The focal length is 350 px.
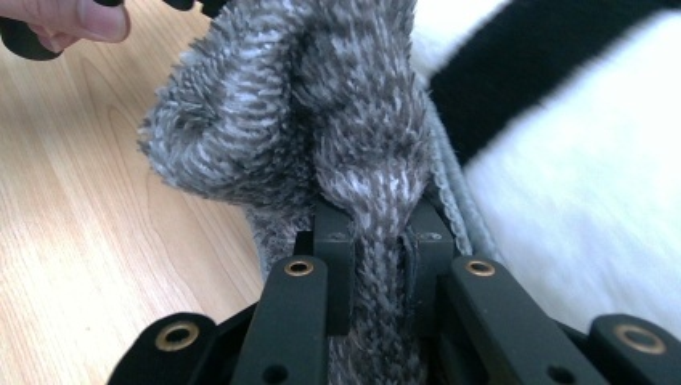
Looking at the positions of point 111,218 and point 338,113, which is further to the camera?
point 111,218

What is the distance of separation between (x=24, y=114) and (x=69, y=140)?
4.2 cm

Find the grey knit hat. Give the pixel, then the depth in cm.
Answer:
[322, 103], 8.7 cm

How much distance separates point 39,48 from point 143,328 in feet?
0.51

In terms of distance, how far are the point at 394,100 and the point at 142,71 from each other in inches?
8.36

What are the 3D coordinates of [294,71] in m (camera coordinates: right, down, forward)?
(-0.011, -0.031, 0.087)

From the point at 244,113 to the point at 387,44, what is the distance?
0.04 meters

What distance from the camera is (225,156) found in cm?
9.1

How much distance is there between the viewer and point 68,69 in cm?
23.5

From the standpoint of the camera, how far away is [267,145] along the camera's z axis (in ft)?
0.29

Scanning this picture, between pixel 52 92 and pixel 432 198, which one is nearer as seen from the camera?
pixel 432 198

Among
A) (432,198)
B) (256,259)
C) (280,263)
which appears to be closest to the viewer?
(280,263)

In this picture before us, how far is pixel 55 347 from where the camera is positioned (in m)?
0.18

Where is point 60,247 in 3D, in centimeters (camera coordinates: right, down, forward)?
(-15.6, 3.1, 19.4)

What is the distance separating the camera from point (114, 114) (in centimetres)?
21.9

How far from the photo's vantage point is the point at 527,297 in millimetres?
64

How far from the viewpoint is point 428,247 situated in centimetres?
7.7

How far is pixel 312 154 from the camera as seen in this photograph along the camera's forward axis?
9.7cm
